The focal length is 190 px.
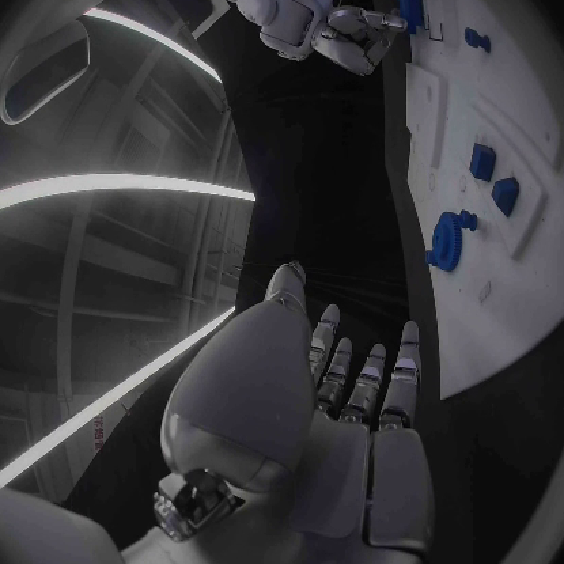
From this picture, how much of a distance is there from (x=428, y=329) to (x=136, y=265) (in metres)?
2.76

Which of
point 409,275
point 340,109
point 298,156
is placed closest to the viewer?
point 409,275

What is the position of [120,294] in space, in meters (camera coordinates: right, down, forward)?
(-2.100, 0.099, 1.794)

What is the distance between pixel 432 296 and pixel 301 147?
1.42 metres

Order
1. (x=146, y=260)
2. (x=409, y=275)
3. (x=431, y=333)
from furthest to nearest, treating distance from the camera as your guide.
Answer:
(x=146, y=260), (x=409, y=275), (x=431, y=333)

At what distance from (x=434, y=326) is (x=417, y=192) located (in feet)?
0.67

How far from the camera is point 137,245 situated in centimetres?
197.0

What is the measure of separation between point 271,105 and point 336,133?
55.0 cm

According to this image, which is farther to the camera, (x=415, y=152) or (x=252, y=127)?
(x=252, y=127)

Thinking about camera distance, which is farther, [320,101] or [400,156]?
[320,101]

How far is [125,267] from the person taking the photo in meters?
1.80

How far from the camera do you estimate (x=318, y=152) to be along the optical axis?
4.265 ft

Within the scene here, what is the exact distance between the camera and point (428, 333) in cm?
23.7

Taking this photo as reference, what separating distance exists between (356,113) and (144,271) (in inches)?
107.87

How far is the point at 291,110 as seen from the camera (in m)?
1.19

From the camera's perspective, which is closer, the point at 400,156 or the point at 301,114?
the point at 400,156

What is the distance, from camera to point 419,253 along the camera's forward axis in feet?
0.98

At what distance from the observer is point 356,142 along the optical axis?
44.31 inches

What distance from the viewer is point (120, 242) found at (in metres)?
1.74

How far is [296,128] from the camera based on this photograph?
1.26 m

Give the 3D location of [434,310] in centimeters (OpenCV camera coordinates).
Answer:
(23.7, 3.2, 22.5)

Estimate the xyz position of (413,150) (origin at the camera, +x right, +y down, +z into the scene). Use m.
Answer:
(0.265, -0.214, 0.278)

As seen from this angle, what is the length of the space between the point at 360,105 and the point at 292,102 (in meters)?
0.50
